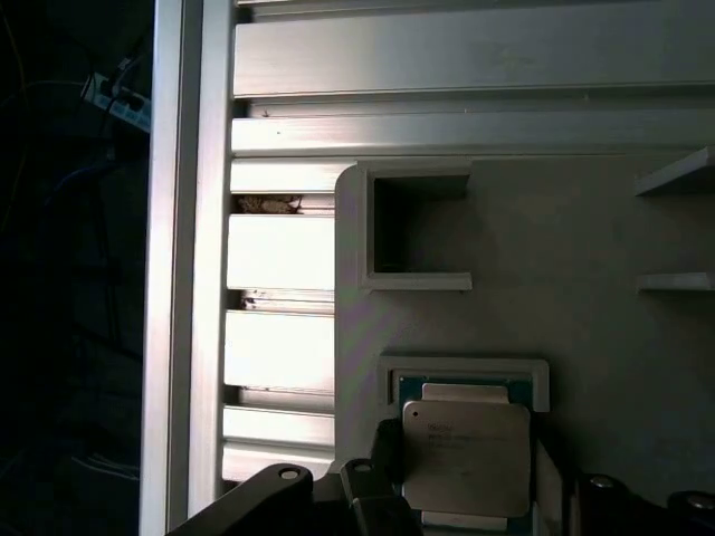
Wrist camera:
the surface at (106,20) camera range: 110.7 cm
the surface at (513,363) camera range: 15.1 cm
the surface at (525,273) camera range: 15.6 cm
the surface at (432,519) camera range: 14.2 cm
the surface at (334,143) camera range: 17.7 cm
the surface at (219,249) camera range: 18.3 cm
